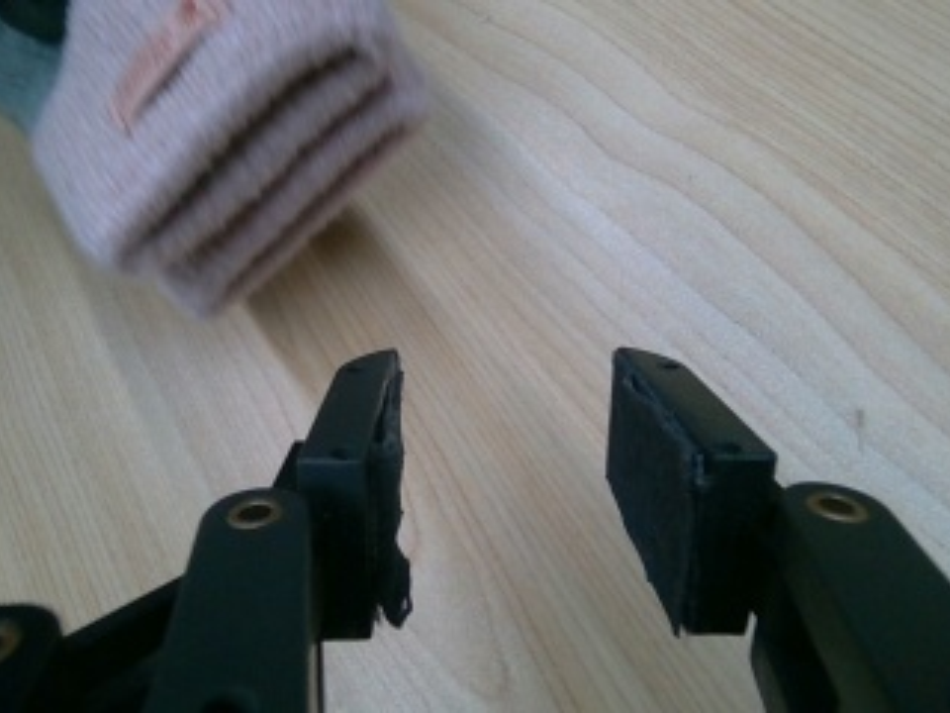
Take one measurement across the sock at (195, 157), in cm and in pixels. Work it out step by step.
Real size ≈ 7.7 cm
Opposite edges: (34, 157), (384, 157)
Apparent size = 384 - 34 = 350 px
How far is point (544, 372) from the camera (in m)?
0.166
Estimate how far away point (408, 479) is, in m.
0.163
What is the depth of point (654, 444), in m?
0.083
